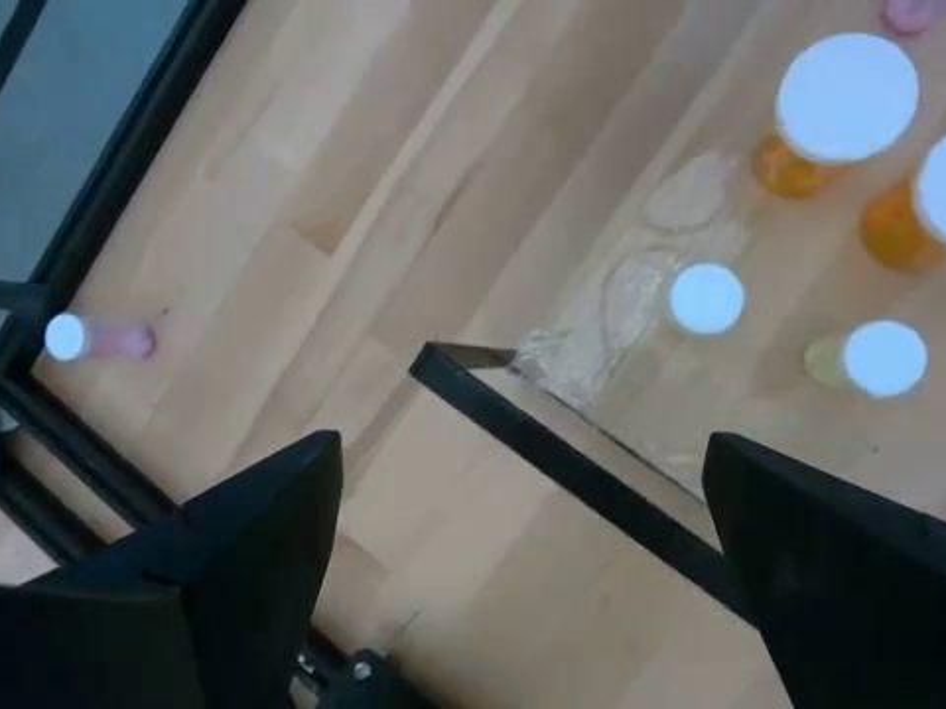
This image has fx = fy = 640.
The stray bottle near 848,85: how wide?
4.3 centimetres
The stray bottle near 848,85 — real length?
7.2 centimetres
